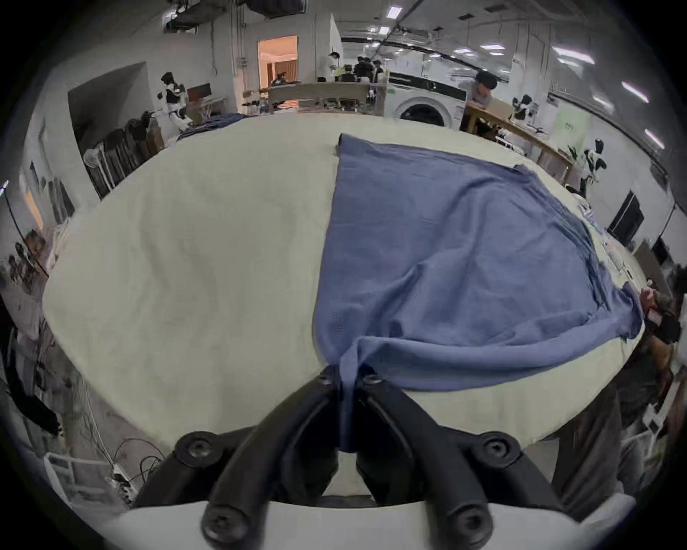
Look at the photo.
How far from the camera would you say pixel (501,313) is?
approximately 167 mm
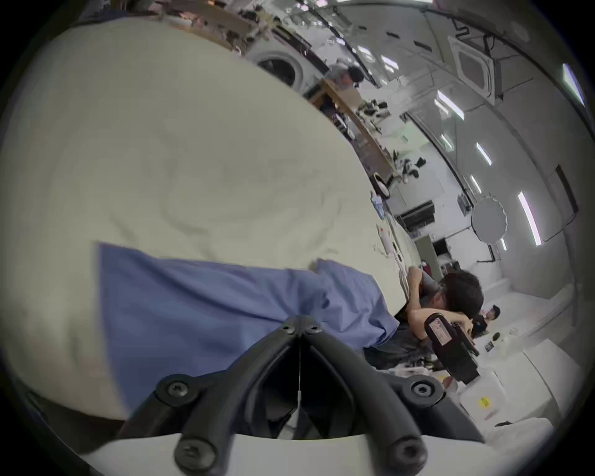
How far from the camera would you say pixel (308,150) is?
approximately 477 mm
